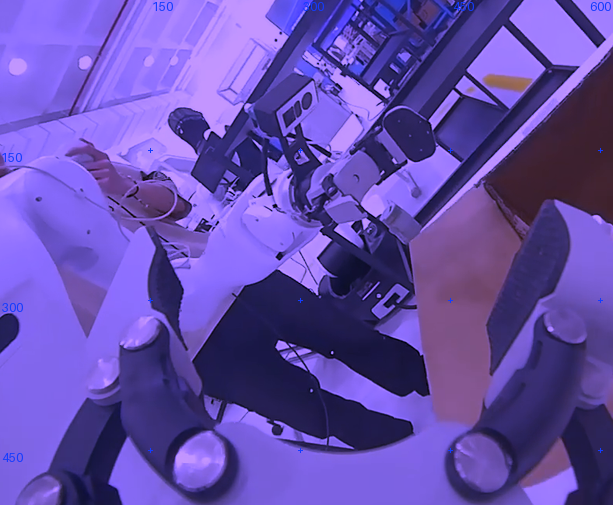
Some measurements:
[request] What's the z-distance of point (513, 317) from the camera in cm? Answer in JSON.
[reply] {"estimate_cm": 8.3}
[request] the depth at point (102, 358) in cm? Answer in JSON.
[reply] {"estimate_cm": 9.0}
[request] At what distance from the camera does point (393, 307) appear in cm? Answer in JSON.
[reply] {"estimate_cm": 174.5}
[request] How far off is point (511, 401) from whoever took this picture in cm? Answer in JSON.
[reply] {"estimate_cm": 6.5}
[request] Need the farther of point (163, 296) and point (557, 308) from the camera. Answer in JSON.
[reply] {"estimate": "point (163, 296)"}
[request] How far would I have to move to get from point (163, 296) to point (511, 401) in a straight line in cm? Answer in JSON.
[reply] {"estimate_cm": 8.1}
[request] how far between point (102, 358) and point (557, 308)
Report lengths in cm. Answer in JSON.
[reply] {"estimate_cm": 9.5}
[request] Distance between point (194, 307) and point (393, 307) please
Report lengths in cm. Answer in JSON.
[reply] {"estimate_cm": 122.5}
